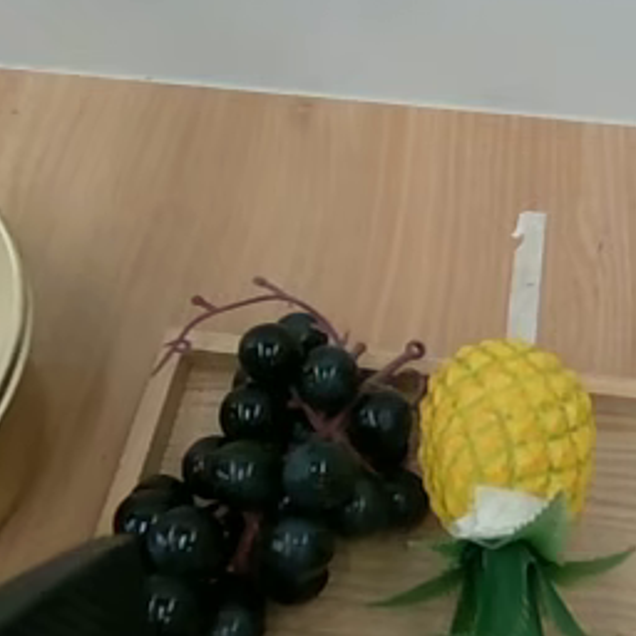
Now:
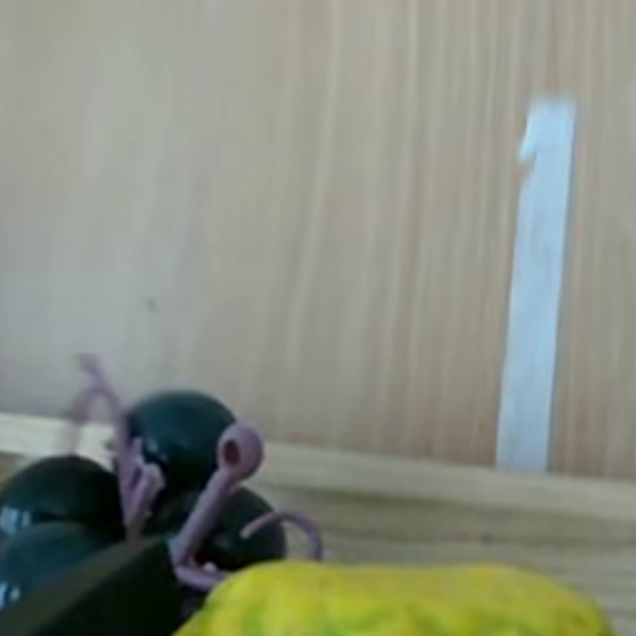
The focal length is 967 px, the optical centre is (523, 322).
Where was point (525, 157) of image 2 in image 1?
[516, 238]
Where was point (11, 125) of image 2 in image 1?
[208, 210]
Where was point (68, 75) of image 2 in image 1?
[245, 187]
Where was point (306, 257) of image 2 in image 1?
[386, 282]
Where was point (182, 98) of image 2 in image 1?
[314, 201]
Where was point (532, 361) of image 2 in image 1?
[523, 338]
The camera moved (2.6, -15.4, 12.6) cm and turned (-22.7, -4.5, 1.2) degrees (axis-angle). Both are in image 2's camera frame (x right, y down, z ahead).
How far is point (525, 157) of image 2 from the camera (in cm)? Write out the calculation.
Same point in image 1: (516, 238)
Lens distortion: small
Without the rotation = (516, 238) rotated by (22.7, 4.5, -1.2) degrees = (591, -187)
Shift in y = -187 − 157 = -344 px
Pixels from centre = -187 − 322 = -509 px
Depth = (focal length × move down − pixels from centre × move ahead) / shift = (967 × (-15.4) − (-509) × 12.6) / (-344) = (-14891.8 − (-6413.4)) / (-344) = -8478.4 / (-344) = 24.6 cm
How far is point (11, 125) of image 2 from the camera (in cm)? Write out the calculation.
Same point in image 1: (208, 210)
Lens distortion: small
Without the rotation = (208, 210) rotated by (22.7, 4.5, -1.2) degrees = (248, -205)
Shift in y = -205 − 125 = -330 px
Pixels from centre = -205 − 322 = -527 px
Depth = (focal length × move down − pixels from centre × move ahead) / shift = (967 × (-15.4) − (-527) × 12.6) / (-330) = (-14891.8 − (-6640.2)) / (-330) = -8251.6 / (-330) = 25.0 cm
